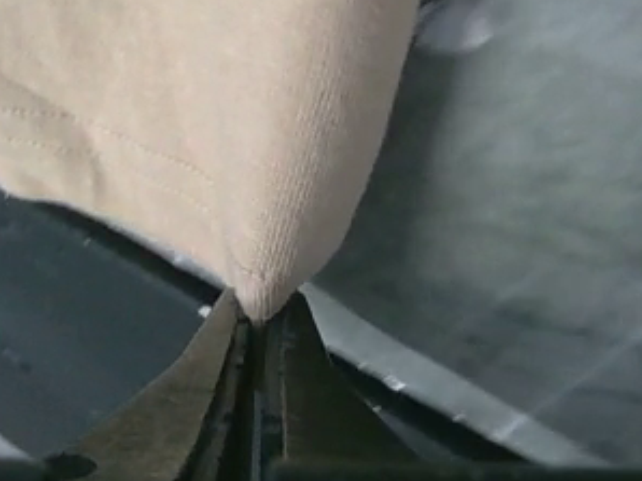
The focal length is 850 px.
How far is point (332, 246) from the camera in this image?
0.131m

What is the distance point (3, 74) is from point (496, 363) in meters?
0.113

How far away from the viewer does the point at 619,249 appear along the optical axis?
0.117 metres

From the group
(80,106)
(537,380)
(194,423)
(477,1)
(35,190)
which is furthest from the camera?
(35,190)

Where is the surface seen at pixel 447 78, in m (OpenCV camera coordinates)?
(0.018, -0.023, 0.119)

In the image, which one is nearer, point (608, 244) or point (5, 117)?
point (608, 244)

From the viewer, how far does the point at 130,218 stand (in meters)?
0.175

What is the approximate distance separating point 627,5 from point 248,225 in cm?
6.1

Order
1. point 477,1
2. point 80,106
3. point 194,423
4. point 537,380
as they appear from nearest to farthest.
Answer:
point 194,423, point 477,1, point 537,380, point 80,106

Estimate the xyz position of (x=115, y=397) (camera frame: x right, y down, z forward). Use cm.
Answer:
(-5.5, 4.2, 22.6)

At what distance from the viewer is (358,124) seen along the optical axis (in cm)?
11.8

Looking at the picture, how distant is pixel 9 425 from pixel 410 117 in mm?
208

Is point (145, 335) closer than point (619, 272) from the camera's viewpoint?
No

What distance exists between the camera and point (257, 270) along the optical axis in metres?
0.130

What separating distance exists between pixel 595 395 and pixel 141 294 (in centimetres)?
10.4

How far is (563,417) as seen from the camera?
13.9 cm

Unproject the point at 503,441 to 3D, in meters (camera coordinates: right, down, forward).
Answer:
(0.032, 0.035, 0.151)

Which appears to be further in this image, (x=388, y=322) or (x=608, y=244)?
(x=388, y=322)

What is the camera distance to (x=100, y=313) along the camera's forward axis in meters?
0.210

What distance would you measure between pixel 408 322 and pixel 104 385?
108 mm

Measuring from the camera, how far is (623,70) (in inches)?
4.06

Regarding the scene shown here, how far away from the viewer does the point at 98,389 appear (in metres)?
0.229

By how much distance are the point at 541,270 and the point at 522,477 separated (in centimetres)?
9.6
